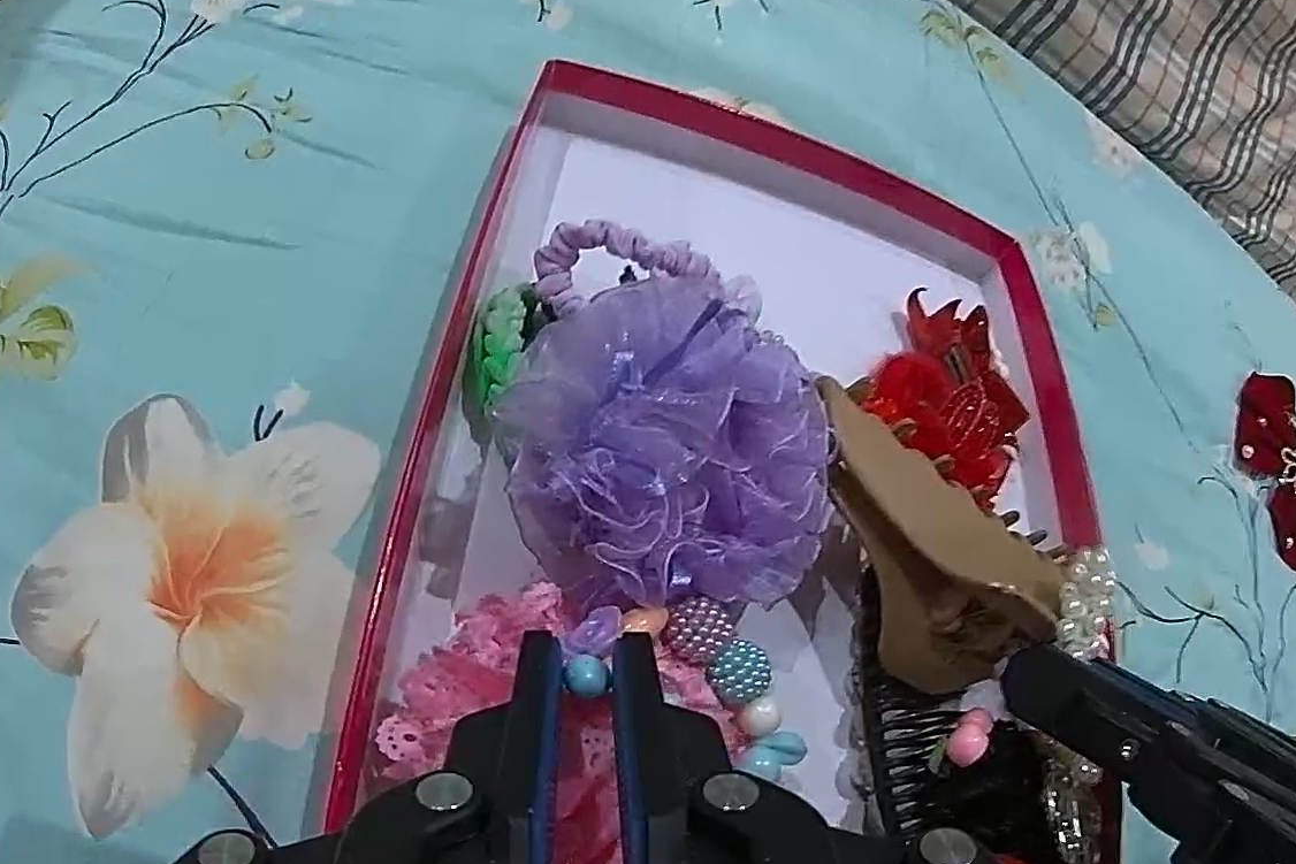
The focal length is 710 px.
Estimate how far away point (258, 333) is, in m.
0.182
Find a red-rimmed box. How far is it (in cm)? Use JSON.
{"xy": [831, 234], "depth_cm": 25.9}
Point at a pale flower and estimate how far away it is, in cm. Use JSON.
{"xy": [191, 602], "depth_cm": 14.4}
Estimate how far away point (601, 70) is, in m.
0.228
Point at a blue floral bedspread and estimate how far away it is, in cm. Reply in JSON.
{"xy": [44, 436], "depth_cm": 15.3}
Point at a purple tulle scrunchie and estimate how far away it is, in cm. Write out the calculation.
Pixel: (664, 436)
Opposite edges: (628, 282), (698, 593)
Size in pixels = √((698 - 628)² + (593 - 282)²) = 319 px
Real size ≈ 6.2 cm
Distance = focal length × real size / size in pixels = 710 × 6.2 / 319 = 13.8 cm
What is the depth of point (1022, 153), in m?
0.308
